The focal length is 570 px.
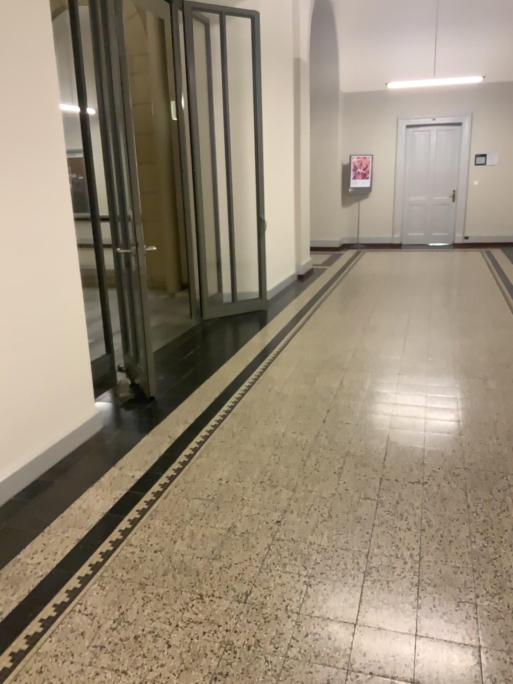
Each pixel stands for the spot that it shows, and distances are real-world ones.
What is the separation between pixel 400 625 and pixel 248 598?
21.3 inches

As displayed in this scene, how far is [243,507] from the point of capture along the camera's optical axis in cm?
267

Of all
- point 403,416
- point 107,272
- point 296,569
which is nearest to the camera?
point 296,569

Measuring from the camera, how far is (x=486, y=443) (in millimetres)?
3215

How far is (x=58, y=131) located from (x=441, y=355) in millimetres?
3336

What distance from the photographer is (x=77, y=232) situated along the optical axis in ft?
14.4

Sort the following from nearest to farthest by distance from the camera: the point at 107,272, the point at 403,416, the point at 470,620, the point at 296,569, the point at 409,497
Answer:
the point at 470,620, the point at 296,569, the point at 409,497, the point at 403,416, the point at 107,272

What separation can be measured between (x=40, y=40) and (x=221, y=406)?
237 centimetres

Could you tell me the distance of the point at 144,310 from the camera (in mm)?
3854

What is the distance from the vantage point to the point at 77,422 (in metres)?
3.32

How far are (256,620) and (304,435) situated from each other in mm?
1483

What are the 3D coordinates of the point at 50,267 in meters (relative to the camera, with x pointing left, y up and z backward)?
(1.08, 0.36, -3.02)

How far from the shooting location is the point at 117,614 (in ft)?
6.70

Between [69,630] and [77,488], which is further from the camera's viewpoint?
[77,488]

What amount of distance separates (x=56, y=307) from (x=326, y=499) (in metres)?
1.73

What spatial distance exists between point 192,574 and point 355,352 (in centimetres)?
296

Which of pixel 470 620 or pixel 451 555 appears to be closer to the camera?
pixel 470 620

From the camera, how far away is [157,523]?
101 inches

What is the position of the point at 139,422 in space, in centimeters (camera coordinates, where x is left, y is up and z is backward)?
(75, -56, -366)

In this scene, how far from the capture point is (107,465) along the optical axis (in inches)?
122

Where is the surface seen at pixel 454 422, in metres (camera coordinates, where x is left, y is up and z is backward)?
(-1.22, -0.54, -3.50)

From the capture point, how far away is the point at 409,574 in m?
2.19

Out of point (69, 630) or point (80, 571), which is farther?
point (80, 571)
